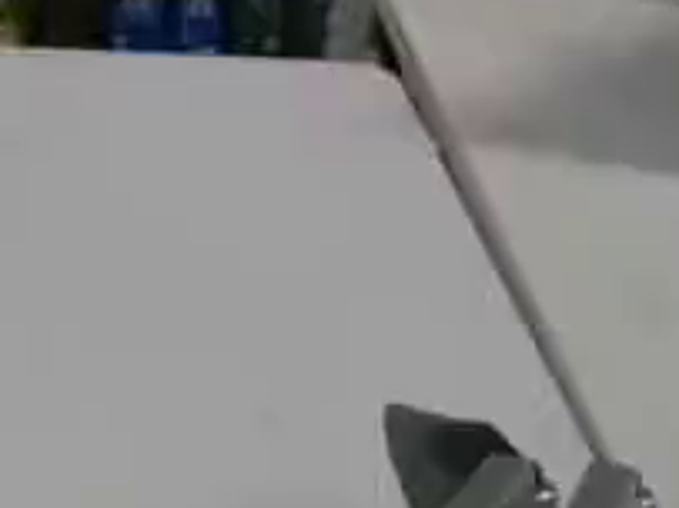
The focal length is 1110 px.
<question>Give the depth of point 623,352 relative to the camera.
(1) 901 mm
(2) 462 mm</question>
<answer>(2) 462 mm</answer>
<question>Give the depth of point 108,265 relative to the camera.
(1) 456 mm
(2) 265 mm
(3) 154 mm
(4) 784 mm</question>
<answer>(1) 456 mm</answer>
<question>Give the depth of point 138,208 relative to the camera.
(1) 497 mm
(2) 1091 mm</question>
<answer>(1) 497 mm</answer>
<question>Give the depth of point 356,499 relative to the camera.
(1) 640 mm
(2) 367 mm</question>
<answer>(2) 367 mm</answer>
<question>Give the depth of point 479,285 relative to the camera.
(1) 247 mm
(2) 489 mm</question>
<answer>(2) 489 mm</answer>
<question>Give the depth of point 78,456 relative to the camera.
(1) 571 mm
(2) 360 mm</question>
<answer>(2) 360 mm</answer>
